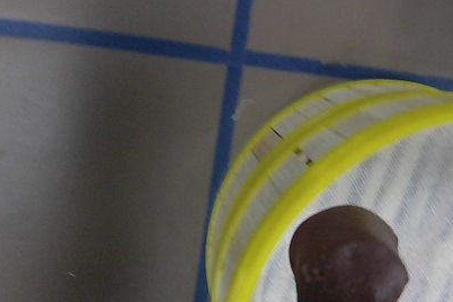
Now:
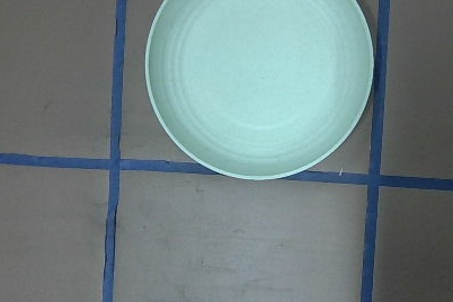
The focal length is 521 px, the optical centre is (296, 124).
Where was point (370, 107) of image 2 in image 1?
out of view
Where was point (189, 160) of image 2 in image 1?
out of view
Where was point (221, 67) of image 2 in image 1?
out of view
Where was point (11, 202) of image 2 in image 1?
out of view
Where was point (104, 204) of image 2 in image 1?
out of view
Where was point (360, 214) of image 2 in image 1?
out of view
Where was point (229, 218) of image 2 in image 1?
out of view
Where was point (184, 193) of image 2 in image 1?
out of view
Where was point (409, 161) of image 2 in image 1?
out of view
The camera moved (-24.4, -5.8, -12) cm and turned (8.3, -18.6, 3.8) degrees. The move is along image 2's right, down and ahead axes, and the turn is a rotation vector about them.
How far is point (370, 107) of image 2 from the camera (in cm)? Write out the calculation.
Match in image 1: out of view, so can't triangulate
Depth by eye ≈ 46.5 cm
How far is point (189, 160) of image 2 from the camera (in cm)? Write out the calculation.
Match in image 1: out of view, so can't triangulate
Depth by eye ≈ 48.3 cm
